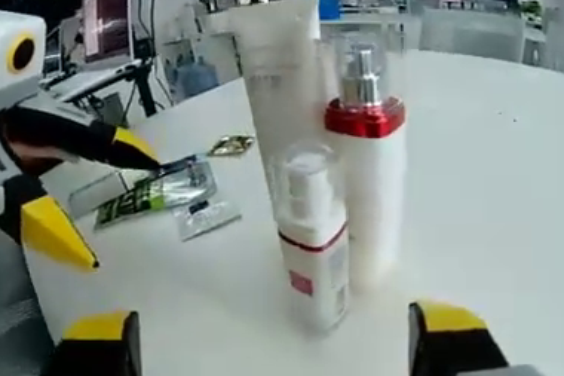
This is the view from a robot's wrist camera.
1. Is the small bottle @ 310,207's width bigger than 0.6 inches? Return a boolean.
True
2. Find the real distance, not the image one, between the small bottle @ 310,207 and the red label @ 297,281. Roughly is fine.
Somewhere around 2 inches.
3. Please tell me whether the small bottle @ 310,207 or the red label @ 297,281 is farther from the camera.
That's the red label.
